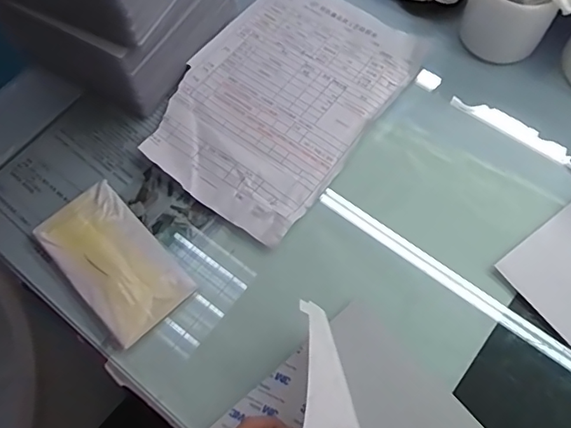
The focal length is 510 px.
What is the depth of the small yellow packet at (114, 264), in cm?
46.5
